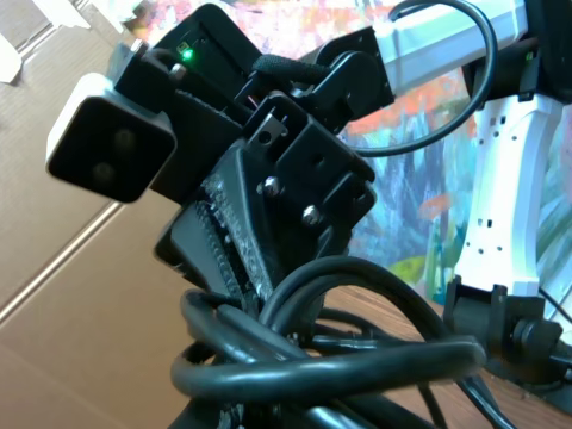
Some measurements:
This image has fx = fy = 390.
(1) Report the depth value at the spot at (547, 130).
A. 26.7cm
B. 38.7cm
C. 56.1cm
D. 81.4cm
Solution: B
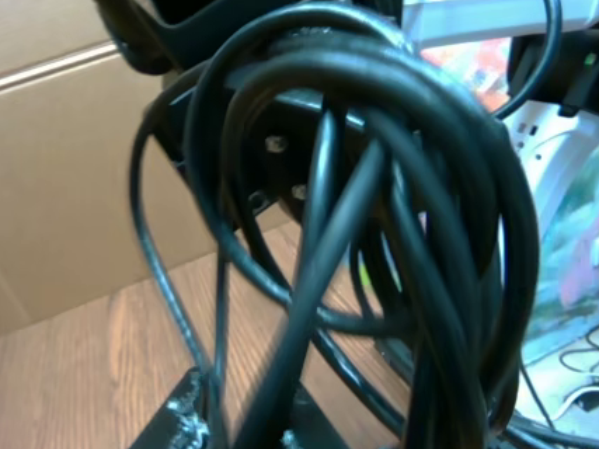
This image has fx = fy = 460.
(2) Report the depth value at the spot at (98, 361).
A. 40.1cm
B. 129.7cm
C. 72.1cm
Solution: C
